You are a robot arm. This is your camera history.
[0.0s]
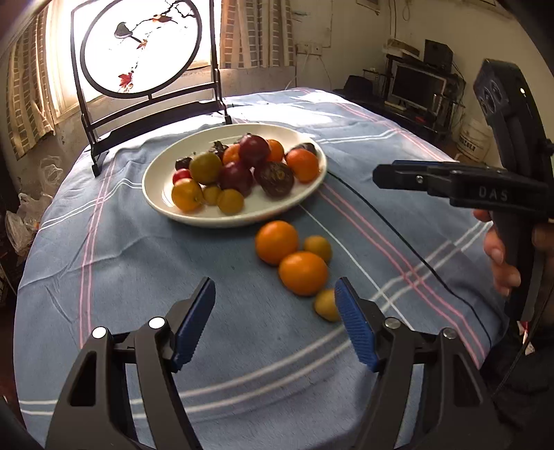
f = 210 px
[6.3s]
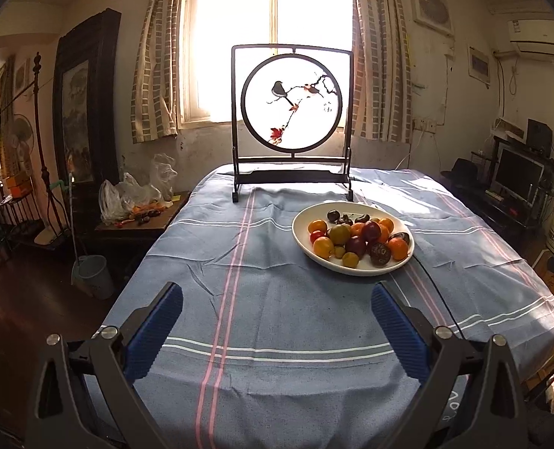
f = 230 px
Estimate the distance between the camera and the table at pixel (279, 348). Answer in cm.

about 26.4 cm

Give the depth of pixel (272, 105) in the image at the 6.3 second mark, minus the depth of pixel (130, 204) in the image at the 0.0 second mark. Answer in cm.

34.2 cm

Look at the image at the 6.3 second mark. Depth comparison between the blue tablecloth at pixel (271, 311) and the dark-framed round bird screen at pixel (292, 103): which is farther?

the dark-framed round bird screen

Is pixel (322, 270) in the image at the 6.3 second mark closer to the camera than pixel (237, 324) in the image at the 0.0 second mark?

nope

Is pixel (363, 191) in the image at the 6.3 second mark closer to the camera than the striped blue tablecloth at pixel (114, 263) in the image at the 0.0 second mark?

nope

